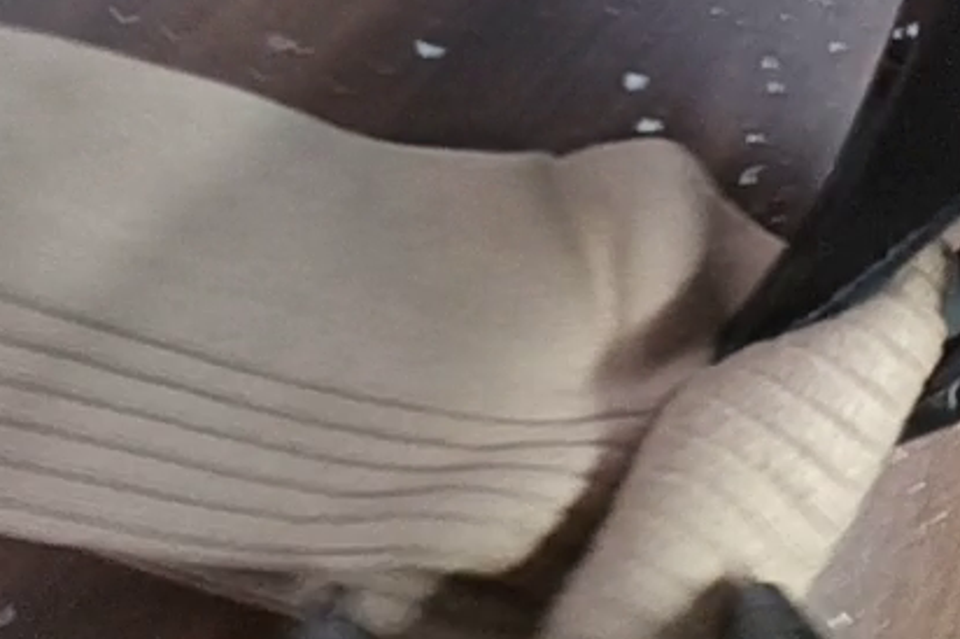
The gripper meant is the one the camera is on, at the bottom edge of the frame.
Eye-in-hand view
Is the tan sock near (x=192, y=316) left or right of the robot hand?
Looks like left.
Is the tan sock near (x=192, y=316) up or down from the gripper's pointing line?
Shift up.
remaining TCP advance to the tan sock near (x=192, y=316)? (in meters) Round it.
0.03 m forward.
